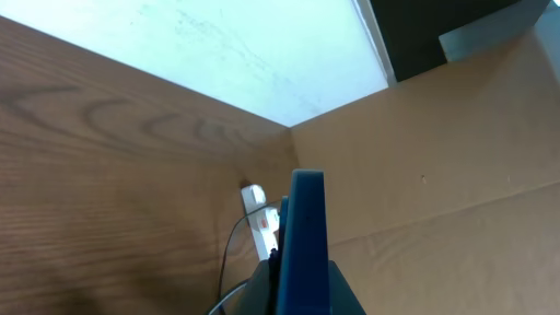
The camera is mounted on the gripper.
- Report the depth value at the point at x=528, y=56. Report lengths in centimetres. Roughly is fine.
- 89 centimetres
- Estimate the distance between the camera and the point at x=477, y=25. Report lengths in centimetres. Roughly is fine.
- 98 centimetres
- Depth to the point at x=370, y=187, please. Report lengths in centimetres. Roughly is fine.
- 107 centimetres
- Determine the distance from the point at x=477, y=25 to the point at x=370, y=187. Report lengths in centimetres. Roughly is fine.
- 56 centimetres
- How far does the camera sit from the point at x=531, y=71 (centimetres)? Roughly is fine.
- 88 centimetres
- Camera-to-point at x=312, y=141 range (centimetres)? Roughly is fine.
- 118 centimetres
